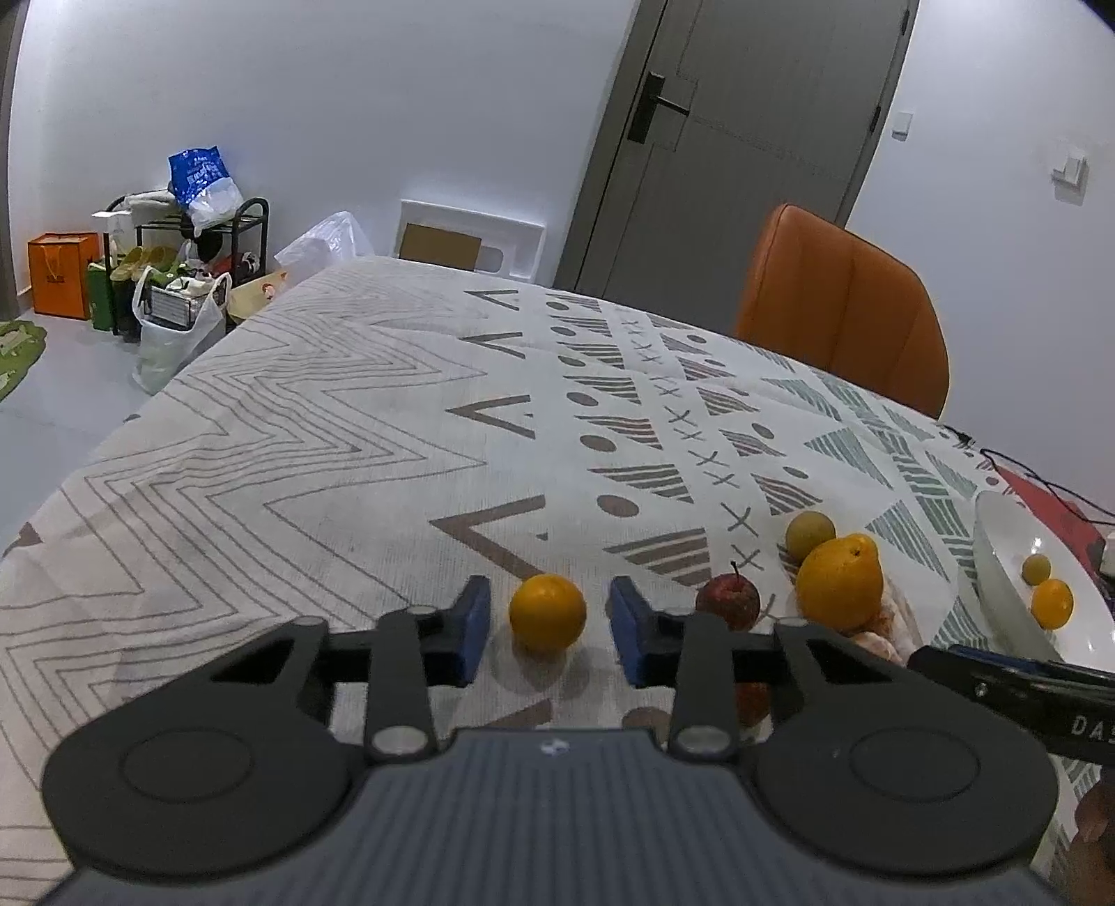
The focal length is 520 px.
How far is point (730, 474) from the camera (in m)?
0.264
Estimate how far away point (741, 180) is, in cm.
140.6
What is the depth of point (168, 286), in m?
1.156
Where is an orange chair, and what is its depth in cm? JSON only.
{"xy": [844, 306], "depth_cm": 72.3}
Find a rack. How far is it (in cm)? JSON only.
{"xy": [236, 226], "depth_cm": 125.1}
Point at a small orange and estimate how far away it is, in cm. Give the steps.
Pixel: (548, 612)
Edges: (508, 617), (587, 617)
Apparent span = 587 - 508 = 79 px
Physical span ≈ 2.4 cm
Depth = focal length * physical span / apparent span = 520 * 2.4 / 79 = 15.8 cm
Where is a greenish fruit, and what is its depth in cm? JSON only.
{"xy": [809, 533], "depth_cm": 22.4}
